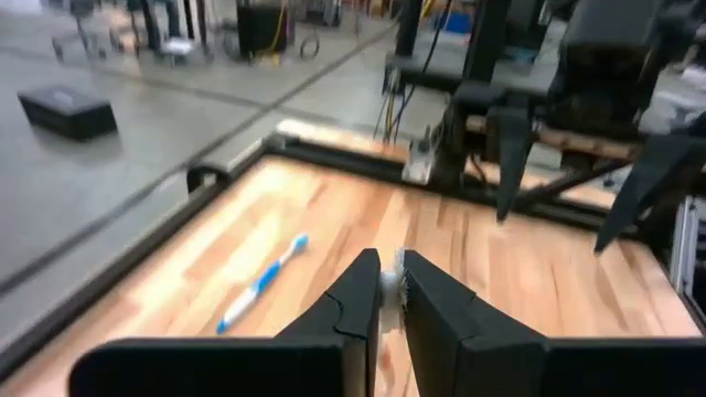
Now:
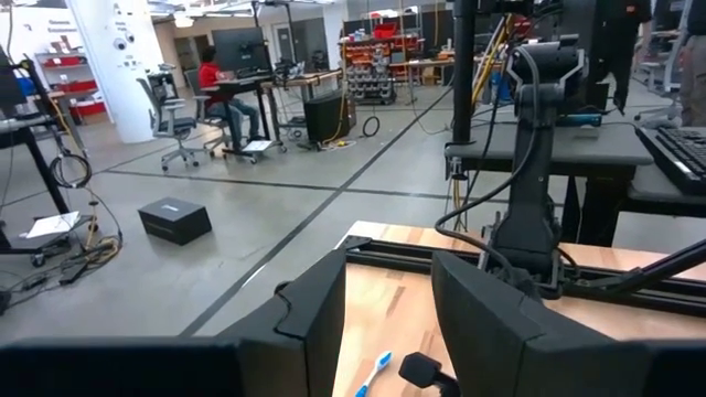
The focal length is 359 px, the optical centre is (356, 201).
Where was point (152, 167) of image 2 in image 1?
[42, 48]
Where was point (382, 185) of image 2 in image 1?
[315, 109]
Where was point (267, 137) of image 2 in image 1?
[190, 36]
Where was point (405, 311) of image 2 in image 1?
[326, 204]
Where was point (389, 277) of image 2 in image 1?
[314, 172]
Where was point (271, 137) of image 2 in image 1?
[196, 38]
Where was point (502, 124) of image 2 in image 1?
[443, 50]
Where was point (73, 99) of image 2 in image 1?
out of view
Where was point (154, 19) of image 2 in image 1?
out of view
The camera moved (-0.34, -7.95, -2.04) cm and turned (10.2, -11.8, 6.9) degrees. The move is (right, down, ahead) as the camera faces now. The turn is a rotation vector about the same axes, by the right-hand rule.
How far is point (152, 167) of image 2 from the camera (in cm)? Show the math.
Match in image 1: (42, 48)
Lens distortion: small
With the camera's turn undone = (42, 48) rotated by (-10.2, 11.8, -6.9) degrees = (155, 161)
Disparity in y = 161 − 167 = -6 px, too small to triangulate
Estimated depth ≈ 452.9 cm
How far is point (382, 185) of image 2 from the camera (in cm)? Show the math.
Match in image 1: (315, 109)
Lens distortion: small
With the camera's turn undone = (315, 109) rotated by (-10.2, 11.8, -6.9) degrees = (383, 176)
Disparity in y = 176 − 185 = -9 px, too small to triangulate
Estimated depth ≈ 332.9 cm
